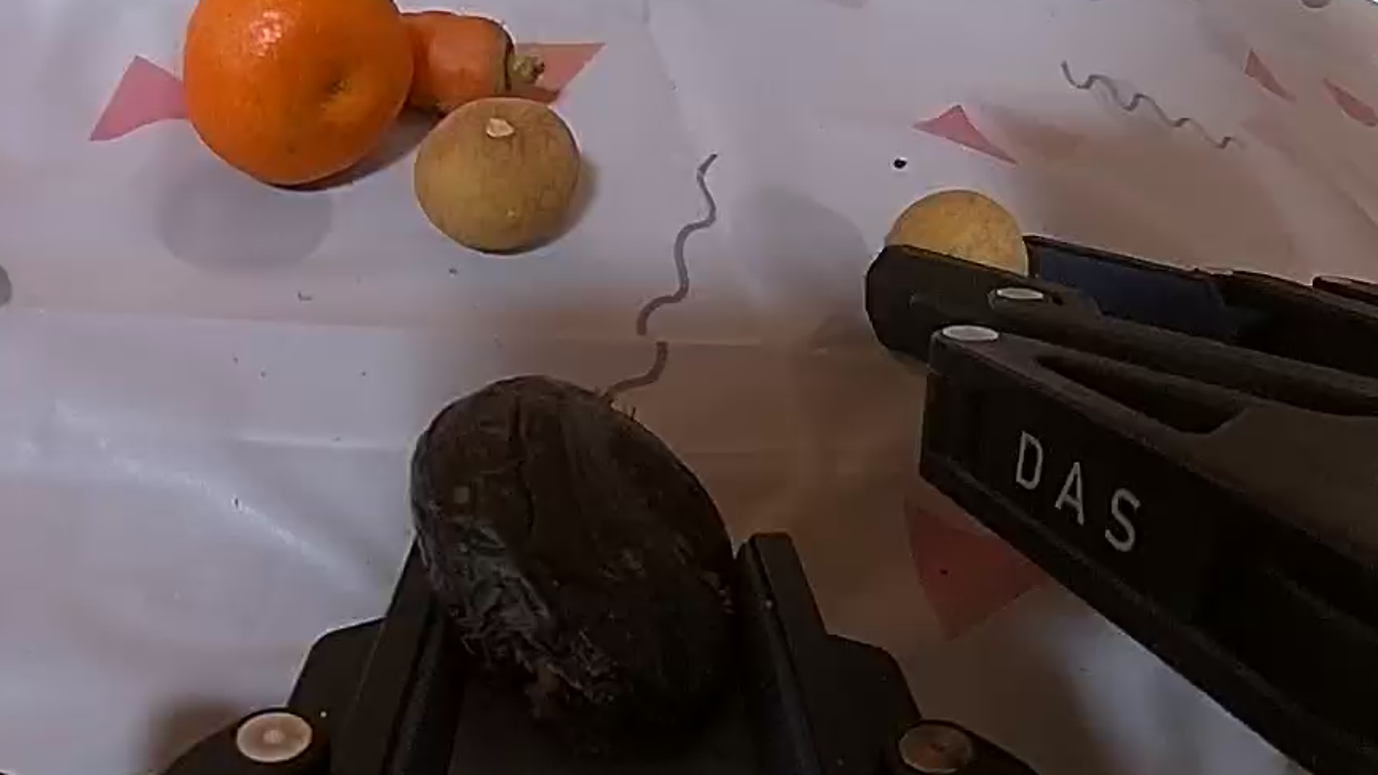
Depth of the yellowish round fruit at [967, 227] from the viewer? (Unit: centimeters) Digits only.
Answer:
17.0
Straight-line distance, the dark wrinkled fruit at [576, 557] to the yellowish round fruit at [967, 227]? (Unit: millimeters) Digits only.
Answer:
108
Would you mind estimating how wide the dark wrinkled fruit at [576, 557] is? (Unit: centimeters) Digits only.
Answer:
4.3
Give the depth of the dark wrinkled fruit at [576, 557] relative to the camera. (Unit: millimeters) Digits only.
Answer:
97
